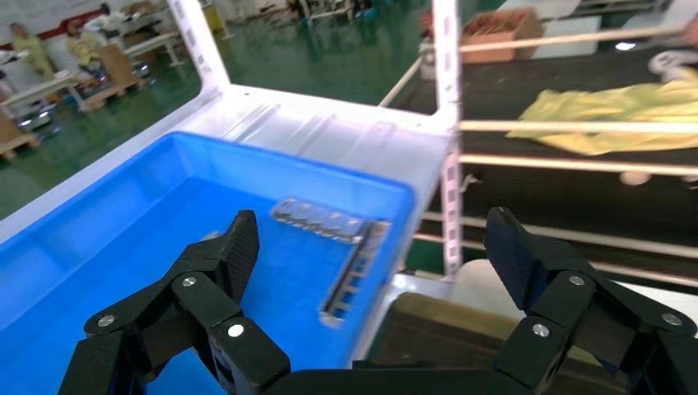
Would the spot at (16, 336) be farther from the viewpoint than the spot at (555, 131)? no
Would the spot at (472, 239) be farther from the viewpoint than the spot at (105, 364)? yes
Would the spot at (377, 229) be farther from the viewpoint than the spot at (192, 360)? yes
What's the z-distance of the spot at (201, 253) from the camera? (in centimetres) 12 cm
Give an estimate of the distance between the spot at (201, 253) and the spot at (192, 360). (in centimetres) 27 cm
